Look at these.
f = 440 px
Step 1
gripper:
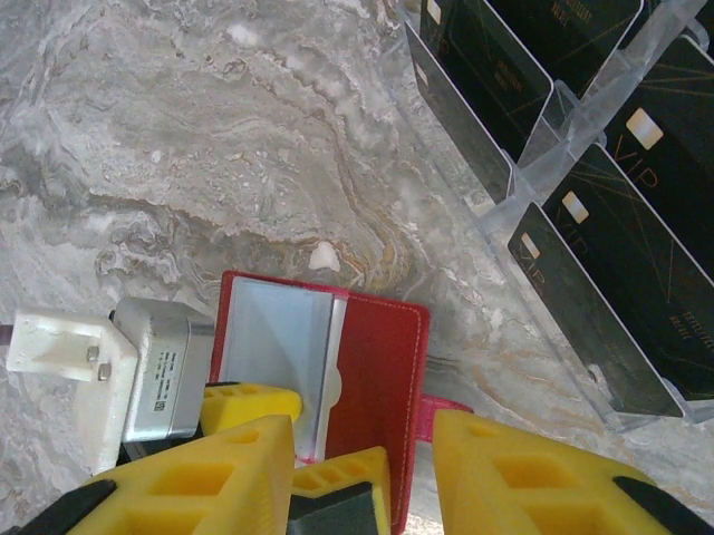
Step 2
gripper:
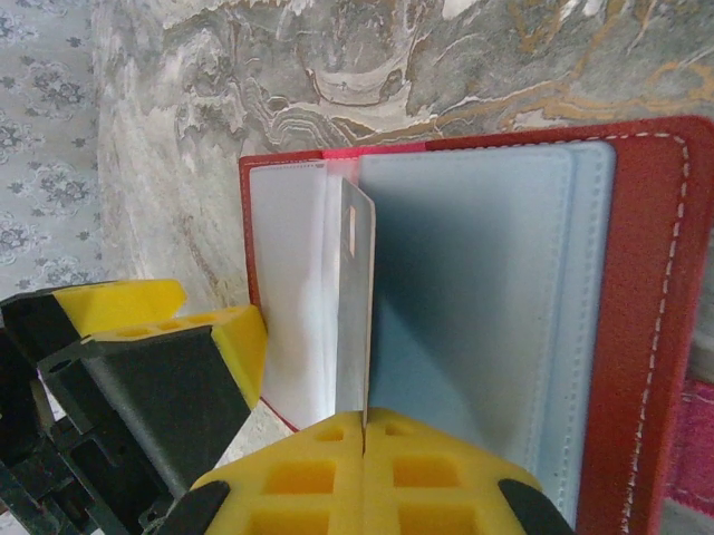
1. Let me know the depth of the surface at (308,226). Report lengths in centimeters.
14.1 centimetres from the camera.
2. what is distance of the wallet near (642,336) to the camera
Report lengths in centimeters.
Around 7.4 centimetres.
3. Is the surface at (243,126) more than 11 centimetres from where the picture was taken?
Yes.
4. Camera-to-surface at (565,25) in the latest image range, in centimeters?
It's about 8.2 centimetres away.
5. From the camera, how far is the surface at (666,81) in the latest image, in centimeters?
Around 7.1 centimetres.
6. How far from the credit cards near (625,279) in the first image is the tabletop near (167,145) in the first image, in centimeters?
It's about 32.0 centimetres.
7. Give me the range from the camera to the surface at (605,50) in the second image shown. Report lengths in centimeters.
The surface at (605,50) in the second image shown sits about 7.7 centimetres away.
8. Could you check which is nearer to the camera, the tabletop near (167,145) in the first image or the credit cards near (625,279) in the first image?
The credit cards are nearer.
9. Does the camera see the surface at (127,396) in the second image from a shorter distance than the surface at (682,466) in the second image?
No.
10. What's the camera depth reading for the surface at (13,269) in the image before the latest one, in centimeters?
Roughly 42.4 centimetres.
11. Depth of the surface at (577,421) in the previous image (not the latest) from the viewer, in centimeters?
Somewhere near 19.3 centimetres.
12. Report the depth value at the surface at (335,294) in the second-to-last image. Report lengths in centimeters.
I'd estimate 24.3 centimetres.
